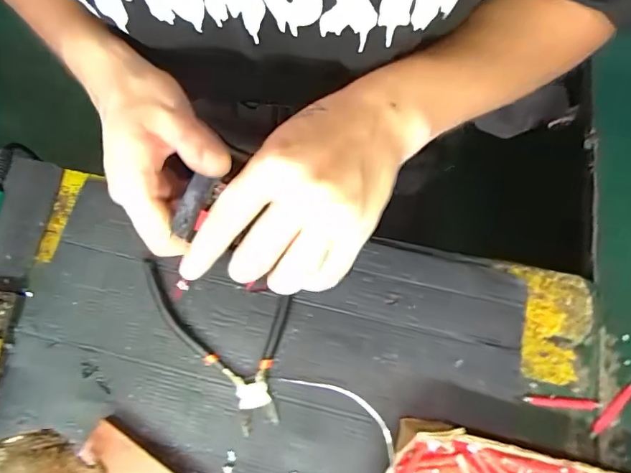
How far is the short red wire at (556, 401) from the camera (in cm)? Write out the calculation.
Opposite edges: (522, 399), (600, 405)
True size ≈ 6.3 cm
Size in the image = √((600 - 522)² + (405 - 399)²) = 78 px
Focal length ≈ 450 px
Depth = focal length × true size / size in the image = 450 × 6.3 / 78 = 36.3 cm
